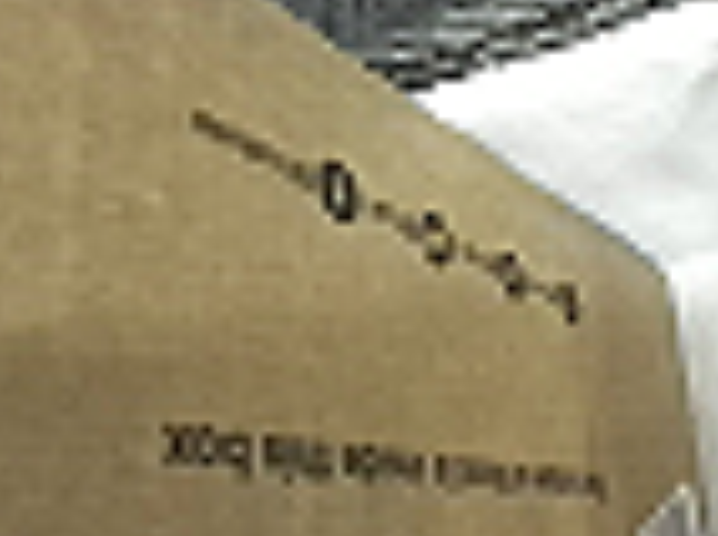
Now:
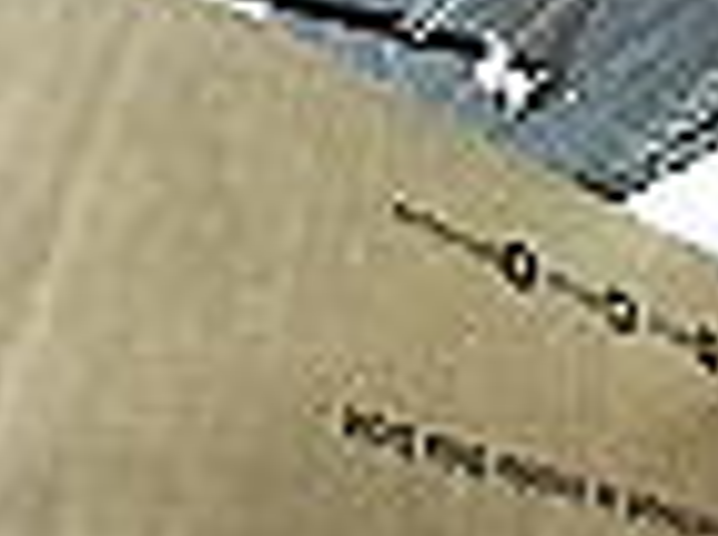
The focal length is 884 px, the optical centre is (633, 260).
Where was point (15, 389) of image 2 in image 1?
out of view
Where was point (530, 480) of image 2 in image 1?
moved
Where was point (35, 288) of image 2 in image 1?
out of view
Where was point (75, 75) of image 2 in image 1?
out of view
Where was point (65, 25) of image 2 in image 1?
out of view
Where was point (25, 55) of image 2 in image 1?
out of view
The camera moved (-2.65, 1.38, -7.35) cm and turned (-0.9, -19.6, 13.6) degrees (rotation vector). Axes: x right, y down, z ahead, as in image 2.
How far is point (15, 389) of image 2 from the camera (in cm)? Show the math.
Same point in image 1: out of view, so can't triangulate
Depth: about 12.0 cm
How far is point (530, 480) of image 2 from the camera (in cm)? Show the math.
Same point in image 1: it moved, so can't triangulate
Depth: about 16.5 cm
